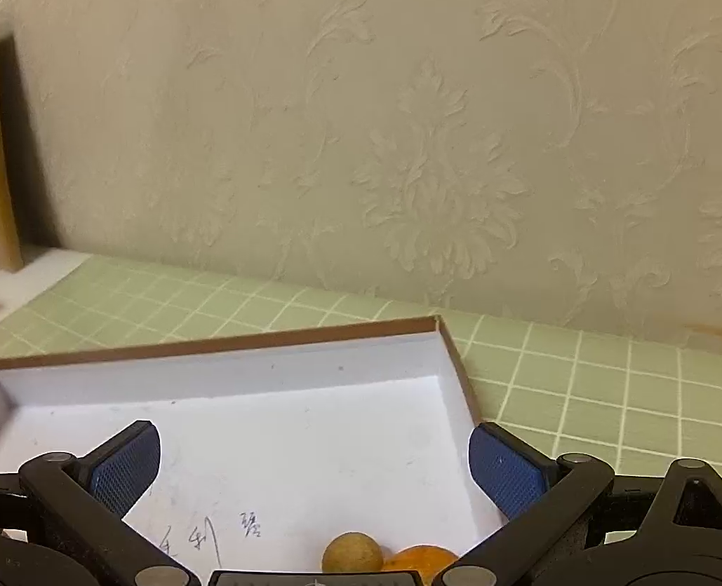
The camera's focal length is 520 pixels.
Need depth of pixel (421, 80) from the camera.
It's 0.356 metres away.
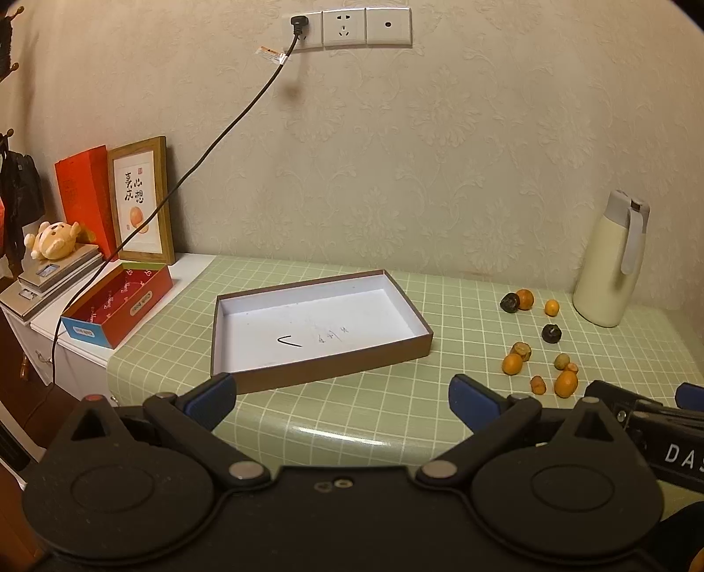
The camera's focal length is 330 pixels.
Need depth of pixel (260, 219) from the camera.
It's 0.771 metres away.
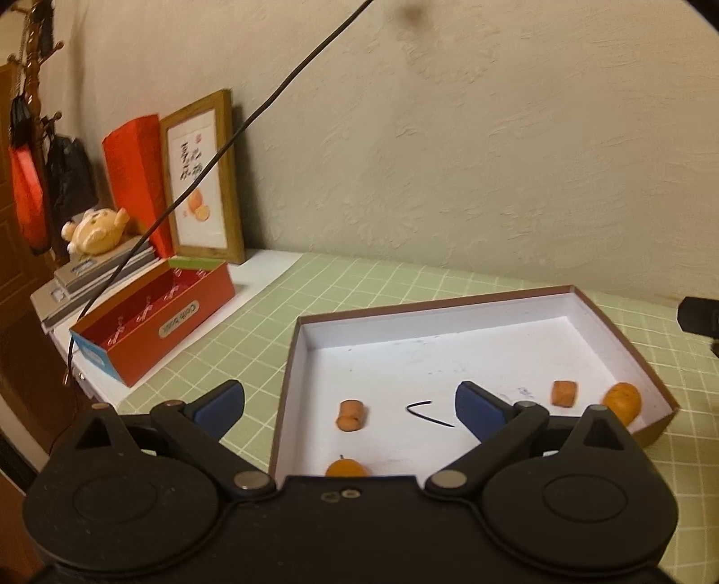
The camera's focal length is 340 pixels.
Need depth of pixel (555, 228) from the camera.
It's 0.409 metres away.
